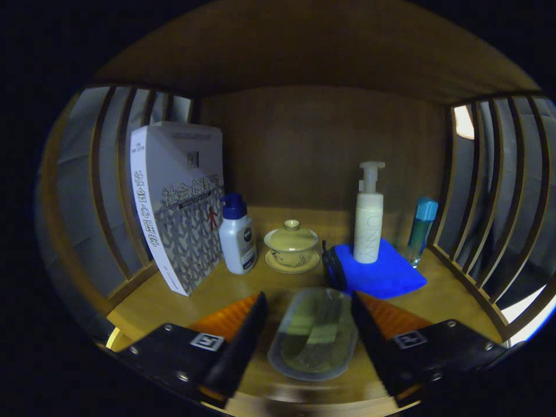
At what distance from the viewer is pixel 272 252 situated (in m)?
0.271

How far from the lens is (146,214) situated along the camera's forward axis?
177 mm

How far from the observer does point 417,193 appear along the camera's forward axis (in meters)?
0.294

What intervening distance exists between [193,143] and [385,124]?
12.43 inches

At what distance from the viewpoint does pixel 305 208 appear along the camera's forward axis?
1.165 ft

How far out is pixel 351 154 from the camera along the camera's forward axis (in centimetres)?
30.5

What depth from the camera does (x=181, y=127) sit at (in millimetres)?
196

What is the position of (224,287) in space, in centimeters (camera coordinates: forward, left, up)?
(24.6, 8.2, -12.9)

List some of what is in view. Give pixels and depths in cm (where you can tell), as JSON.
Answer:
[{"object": "white book", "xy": [178, 202], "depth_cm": 21.4}, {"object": "blue folded cloth", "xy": [389, 278], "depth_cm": 21.0}, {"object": "white pump bottle", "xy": [369, 214], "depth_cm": 24.8}, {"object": "blue cap", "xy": [235, 207], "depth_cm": 25.0}, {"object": "wooden countertop", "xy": [175, 301], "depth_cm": 20.6}, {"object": "clear pouch", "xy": [311, 341]}]

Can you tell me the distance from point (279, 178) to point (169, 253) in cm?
23.7

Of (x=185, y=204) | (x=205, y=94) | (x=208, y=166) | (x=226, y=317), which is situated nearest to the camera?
(x=226, y=317)

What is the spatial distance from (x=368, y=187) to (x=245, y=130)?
0.253 m

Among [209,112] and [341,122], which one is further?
[209,112]

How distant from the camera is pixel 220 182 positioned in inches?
12.20

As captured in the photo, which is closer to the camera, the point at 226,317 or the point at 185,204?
the point at 226,317

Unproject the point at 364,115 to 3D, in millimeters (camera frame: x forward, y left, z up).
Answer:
(275, -145, 194)

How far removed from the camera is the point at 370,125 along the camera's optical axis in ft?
0.914

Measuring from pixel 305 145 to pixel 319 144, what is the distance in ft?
0.081
